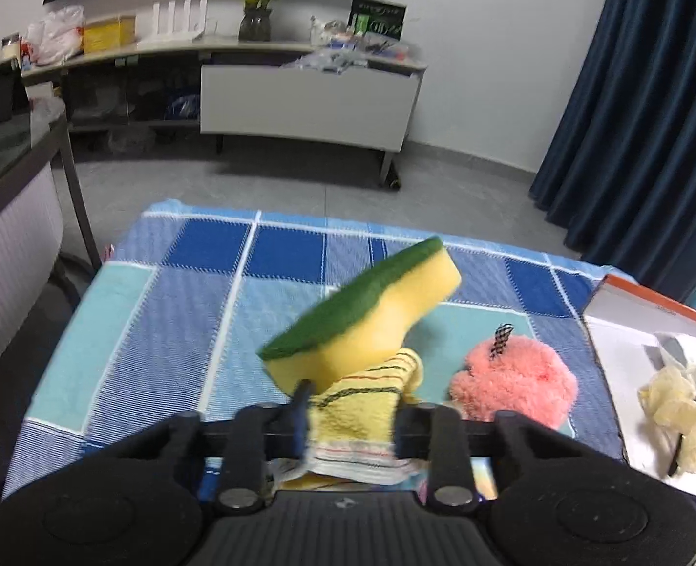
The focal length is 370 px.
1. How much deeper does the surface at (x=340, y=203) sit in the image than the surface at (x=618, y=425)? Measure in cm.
around 91.9 centimeters
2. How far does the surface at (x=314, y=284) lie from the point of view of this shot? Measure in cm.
around 26.5 centimeters
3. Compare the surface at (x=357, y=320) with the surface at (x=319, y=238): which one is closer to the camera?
the surface at (x=357, y=320)
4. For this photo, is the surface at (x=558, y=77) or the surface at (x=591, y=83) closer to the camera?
the surface at (x=591, y=83)
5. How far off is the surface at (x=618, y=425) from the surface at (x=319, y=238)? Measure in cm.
around 28.9 centimeters
